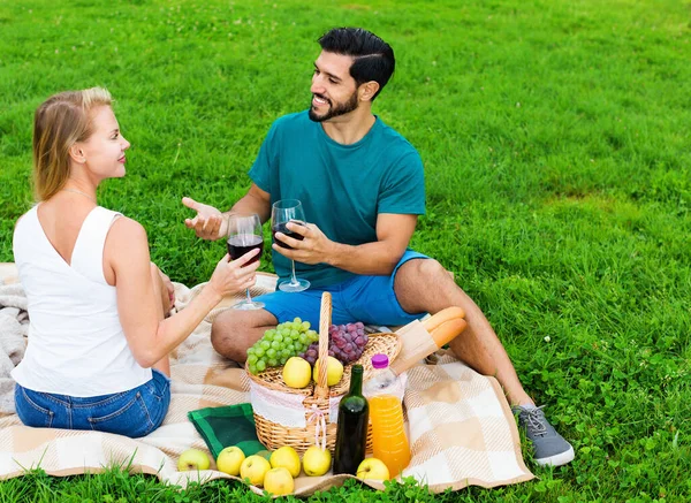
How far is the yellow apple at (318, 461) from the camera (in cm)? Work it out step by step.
Edges: (316, 446), (316, 476)
Physical span ~ 13.9 cm
Apparent span = 476 - 446 = 30 px
Focal length ~ 800 px
Distance = focal length * physical span / apparent span = 800 * 13.9 / 30 = 370.7 cm
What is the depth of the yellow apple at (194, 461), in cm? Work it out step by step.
Edges: (177, 461), (211, 459)
Physical span ~ 15.5 cm
Apparent span = sqrt((211 - 177)**2 + (461 - 459)**2) = 34 px
Distance = focal length * physical span / apparent span = 800 * 15.5 / 34 = 364.7 cm
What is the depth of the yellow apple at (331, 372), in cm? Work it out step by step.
Edges: (312, 371), (343, 371)
Physical span ~ 14.5 cm
Apparent span = 343 - 312 = 31 px
Distance = focal length * physical span / apparent span = 800 * 14.5 / 31 = 374.2 cm
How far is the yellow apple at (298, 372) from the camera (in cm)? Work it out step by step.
Edges: (296, 356), (296, 389)
Physical span ~ 14.8 cm
Apparent span = 389 - 356 = 33 px
Distance = focal length * physical span / apparent span = 800 * 14.8 / 33 = 358.8 cm
